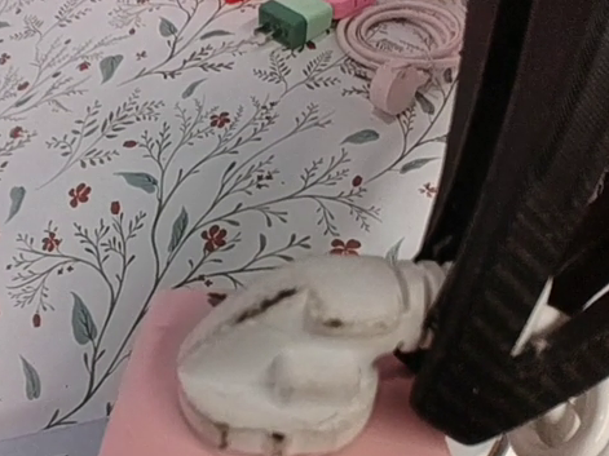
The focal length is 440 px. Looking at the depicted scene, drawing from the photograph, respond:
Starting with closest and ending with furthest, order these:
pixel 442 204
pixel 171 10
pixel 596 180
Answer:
pixel 596 180
pixel 442 204
pixel 171 10

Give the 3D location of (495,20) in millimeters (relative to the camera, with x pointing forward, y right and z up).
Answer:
(66, 33, 36)

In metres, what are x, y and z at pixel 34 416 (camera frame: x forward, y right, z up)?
(0.190, -0.144, -0.101)

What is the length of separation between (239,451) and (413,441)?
0.028 m

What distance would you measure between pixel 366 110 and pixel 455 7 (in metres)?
0.179

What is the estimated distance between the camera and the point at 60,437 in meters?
0.164

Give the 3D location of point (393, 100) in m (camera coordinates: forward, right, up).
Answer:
(0.278, 0.059, 0.084)

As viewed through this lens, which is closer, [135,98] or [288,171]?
[288,171]

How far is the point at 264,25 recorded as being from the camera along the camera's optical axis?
0.319 m

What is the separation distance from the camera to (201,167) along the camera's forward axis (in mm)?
267

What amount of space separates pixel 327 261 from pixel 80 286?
209mm

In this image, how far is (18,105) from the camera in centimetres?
29.1

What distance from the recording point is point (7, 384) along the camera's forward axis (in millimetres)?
196

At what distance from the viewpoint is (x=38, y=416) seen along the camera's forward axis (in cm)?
19.0

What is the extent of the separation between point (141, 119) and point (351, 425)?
10.77 inches

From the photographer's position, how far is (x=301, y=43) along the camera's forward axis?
32.0cm

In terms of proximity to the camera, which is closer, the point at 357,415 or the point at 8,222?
the point at 357,415

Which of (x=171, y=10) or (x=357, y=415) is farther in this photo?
(x=171, y=10)

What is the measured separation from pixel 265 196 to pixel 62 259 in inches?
5.03

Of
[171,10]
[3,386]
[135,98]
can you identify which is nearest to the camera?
[3,386]

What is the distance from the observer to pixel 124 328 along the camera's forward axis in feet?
0.712

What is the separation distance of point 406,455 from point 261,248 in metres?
0.188

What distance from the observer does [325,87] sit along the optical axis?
0.304 m
